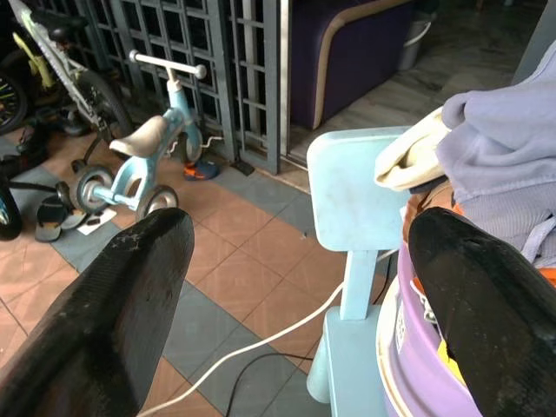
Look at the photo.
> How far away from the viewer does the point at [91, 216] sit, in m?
~1.22 m
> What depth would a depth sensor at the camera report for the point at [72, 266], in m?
~1.08 m
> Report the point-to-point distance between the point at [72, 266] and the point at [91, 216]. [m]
~0.21 m
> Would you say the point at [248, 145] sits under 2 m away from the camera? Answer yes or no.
yes
